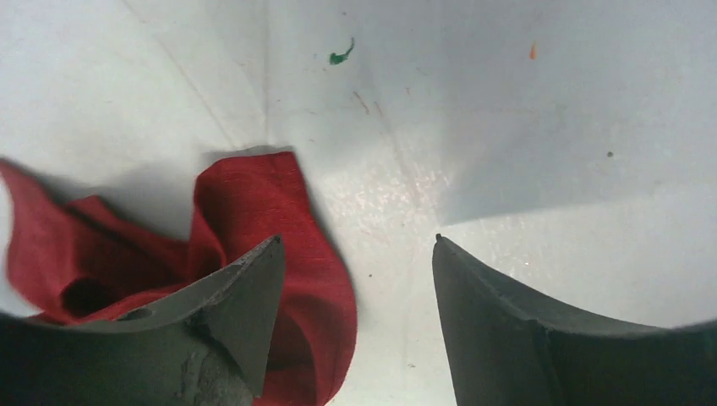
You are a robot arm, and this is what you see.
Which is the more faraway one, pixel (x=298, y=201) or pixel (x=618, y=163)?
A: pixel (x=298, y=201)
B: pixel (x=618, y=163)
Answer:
A
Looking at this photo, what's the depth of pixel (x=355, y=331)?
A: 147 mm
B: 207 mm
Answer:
B
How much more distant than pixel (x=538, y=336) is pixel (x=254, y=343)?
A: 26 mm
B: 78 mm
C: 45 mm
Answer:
C
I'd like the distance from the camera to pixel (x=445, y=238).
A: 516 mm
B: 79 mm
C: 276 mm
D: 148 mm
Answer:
D
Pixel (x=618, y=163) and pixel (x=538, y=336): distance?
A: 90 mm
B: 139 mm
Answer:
A
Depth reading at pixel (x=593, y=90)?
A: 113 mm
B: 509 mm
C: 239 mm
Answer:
A
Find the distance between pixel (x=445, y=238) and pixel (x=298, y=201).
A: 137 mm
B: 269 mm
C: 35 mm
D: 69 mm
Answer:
D
